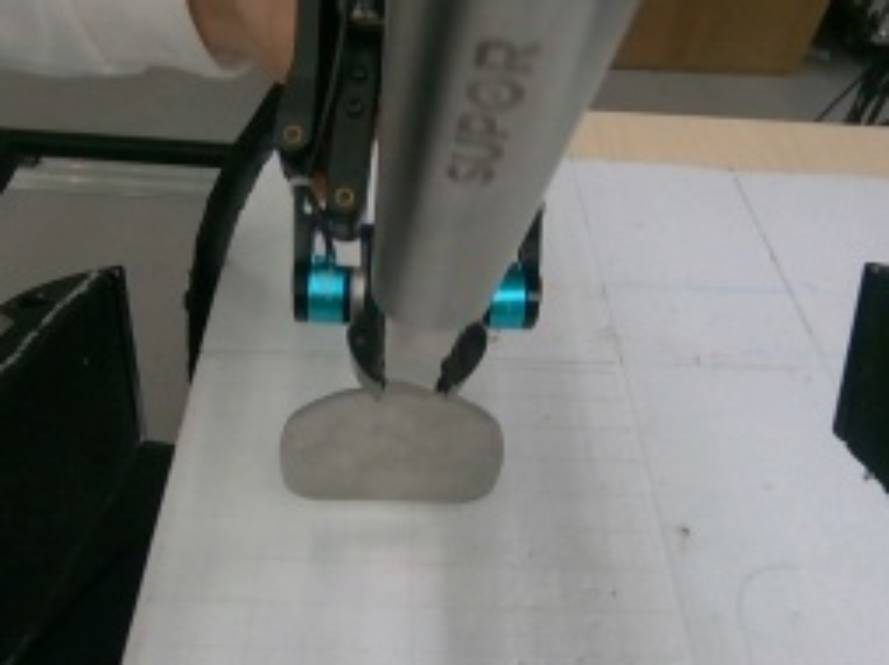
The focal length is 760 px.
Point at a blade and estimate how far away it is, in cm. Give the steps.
Location: (397, 453)
Edges: (281, 442), (502, 442)
Span in pixels = 502 − 281 = 221 px
Actual span ≈ 8.6 cm
Depth = focal length × actual span / span in pixels = 760 × 8.6 / 221 = 29.6 cm
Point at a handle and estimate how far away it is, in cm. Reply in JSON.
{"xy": [488, 110], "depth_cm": 9.7}
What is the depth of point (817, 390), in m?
0.45
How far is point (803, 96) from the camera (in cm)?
194.4
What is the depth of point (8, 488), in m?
0.07
